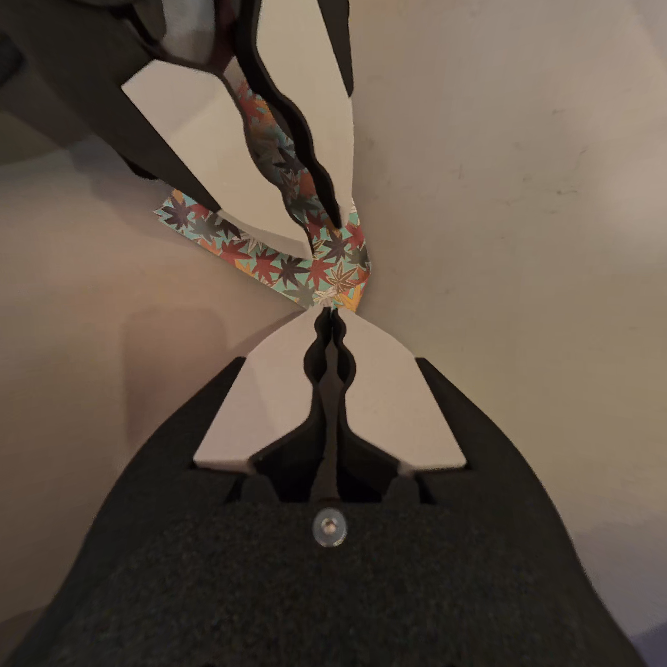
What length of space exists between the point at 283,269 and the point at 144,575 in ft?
0.44

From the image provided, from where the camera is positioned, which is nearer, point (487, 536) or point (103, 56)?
point (487, 536)

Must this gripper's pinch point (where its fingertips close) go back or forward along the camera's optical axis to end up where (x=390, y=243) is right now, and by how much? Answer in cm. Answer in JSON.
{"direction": "forward", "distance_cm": 2.0}

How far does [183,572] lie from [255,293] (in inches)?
4.98

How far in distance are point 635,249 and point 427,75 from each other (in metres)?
0.17

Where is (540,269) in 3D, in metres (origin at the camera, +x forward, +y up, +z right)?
(0.167, 0.038, 0.123)

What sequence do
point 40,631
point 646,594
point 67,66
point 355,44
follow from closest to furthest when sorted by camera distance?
point 40,631 → point 67,66 → point 646,594 → point 355,44

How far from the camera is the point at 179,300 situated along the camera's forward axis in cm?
15.0

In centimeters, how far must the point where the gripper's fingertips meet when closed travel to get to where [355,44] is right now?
17.9

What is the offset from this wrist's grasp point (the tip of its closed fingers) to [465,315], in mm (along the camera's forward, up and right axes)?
(17, -1, 76)

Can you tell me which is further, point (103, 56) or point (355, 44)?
point (355, 44)

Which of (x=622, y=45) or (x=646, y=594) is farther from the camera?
(x=622, y=45)

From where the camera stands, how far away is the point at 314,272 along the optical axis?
0.516 ft

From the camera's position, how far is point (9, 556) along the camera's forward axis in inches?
5.05

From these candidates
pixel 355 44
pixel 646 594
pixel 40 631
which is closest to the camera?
pixel 40 631

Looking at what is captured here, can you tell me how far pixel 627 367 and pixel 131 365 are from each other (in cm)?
27.3

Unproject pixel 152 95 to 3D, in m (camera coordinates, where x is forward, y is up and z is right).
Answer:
(0.082, 0.070, -0.053)

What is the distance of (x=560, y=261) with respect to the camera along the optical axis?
0.551ft

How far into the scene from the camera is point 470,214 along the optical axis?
0.553 feet

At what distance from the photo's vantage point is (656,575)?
0.15m

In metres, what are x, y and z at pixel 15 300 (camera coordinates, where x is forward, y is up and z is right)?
(0.144, 0.017, -0.164)

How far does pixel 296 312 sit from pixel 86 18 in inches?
4.53

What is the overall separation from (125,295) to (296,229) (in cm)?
9.9

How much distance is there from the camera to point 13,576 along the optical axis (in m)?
0.13

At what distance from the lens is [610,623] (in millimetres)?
43

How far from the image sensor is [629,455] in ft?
0.51

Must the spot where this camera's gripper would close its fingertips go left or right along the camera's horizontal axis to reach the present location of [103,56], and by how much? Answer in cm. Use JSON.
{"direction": "left", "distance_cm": 6.0}
